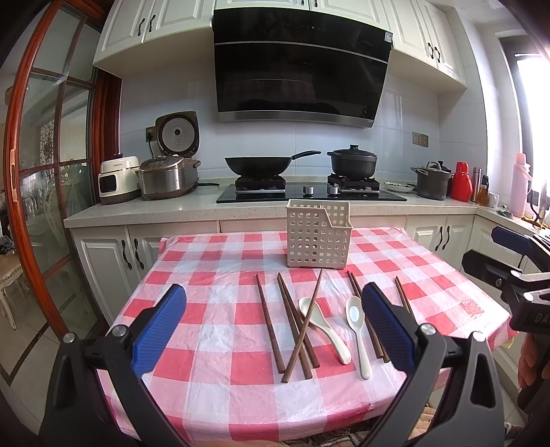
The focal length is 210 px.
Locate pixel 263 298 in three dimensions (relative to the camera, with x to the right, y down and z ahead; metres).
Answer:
(-0.020, 0.136, 0.385)

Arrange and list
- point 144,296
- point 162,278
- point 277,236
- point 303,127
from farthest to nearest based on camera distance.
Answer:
point 303,127, point 277,236, point 162,278, point 144,296

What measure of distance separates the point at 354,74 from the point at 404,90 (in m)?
0.61

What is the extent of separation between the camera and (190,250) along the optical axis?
58.4 centimetres

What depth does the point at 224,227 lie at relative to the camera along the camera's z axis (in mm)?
708

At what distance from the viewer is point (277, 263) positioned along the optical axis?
51.7cm

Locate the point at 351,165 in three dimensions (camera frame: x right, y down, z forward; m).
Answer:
(0.347, -0.275, 0.889)

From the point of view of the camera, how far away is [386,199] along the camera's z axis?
2.631 ft

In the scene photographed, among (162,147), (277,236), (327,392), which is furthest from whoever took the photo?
(162,147)

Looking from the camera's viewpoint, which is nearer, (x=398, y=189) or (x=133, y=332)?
(x=133, y=332)

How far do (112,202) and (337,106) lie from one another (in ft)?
4.20

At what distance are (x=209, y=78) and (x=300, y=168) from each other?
0.80 meters

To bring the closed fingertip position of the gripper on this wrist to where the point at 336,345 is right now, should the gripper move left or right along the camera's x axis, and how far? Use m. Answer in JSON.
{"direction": "right", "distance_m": 0.088}

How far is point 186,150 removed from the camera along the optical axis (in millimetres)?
1065

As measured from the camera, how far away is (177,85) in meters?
0.99

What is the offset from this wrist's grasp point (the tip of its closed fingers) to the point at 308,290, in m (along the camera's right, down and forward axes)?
(0.068, 0.093, 0.279)

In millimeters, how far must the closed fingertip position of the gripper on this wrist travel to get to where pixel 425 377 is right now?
102

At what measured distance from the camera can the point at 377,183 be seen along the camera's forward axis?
0.91m

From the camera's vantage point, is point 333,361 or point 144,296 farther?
point 144,296

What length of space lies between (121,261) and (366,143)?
1504mm

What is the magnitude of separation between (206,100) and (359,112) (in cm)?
89.5

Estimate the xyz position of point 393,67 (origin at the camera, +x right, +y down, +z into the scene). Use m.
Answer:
(0.798, -1.058, 0.948)

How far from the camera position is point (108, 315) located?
2.677ft

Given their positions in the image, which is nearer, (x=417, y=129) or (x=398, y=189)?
(x=398, y=189)

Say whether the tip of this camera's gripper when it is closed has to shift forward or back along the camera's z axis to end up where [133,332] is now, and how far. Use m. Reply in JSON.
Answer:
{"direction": "back", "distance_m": 0.065}

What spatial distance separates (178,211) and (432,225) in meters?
1.08

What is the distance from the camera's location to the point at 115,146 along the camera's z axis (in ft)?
3.37
